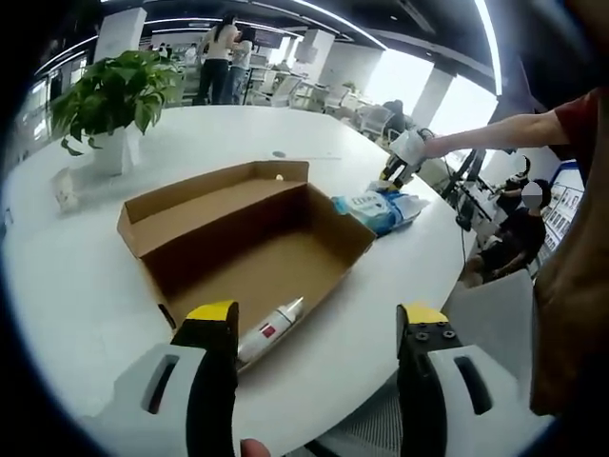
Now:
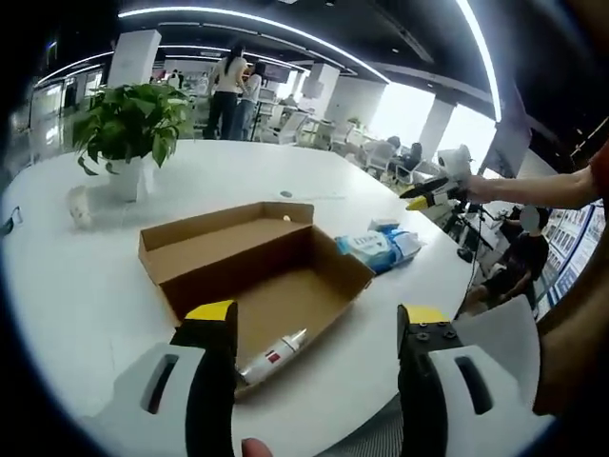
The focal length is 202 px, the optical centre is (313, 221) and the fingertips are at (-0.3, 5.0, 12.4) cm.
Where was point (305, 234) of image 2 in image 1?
[300, 193]
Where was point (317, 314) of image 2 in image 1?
[314, 280]
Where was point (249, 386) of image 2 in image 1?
[245, 366]
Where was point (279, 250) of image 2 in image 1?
[271, 211]
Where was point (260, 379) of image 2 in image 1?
[254, 357]
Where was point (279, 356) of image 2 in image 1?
[274, 329]
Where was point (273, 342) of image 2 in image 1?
[267, 313]
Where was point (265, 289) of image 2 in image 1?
[257, 255]
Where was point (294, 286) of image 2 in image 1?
[288, 250]
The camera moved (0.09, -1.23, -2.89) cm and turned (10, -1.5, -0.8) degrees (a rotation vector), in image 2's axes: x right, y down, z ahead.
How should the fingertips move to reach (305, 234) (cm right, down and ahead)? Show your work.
Same point in image 1: (300, 193)
Lens distortion: small
Corrected for the turn = (300, 193) rotated by (-10, 1.5, 0.8) degrees = (306, 228)
Shift in y = 228 − 234 = -6 px, too small to triangulate
Depth ≈ 38.5 cm
Right of the camera = (x − centre x) × depth / focal length = (305 − 313) × 38.5 / 202 = -1.5 cm
Down from the camera = (y − centre y) × depth / focal length = (234 − 221) × 38.5 / 202 = 2.5 cm
From the fingertips = (right, down, depth) − fingertips = (-1.5, 2.5, 38.5) − (-0.3, 5.0, 12.4) = (-1.2, -2.5, 26.1) cm
If I closed now, would that point be between the fingertips? no
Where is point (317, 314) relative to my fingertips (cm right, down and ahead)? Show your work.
Same point in image 1: (314, 280)
Lens distortion: small
Corrected for the turn = (314, 280) rotated by (-10, 1.5, 0.8) degrees = (318, 321)
Shift in y = 321 − 314 = 7 px, too small to triangulate
Depth ≈ 32.0 cm
Right of the camera ≈ 0.7 cm
Down from the camera ≈ 16.0 cm
From the fingertips = (right, down, depth) − fingertips = (0.7, 16.0, 32.0) − (-0.3, 5.0, 12.4) = (1.0, 11.0, 19.6) cm
If I closed now, would that point be between the fingertips? no
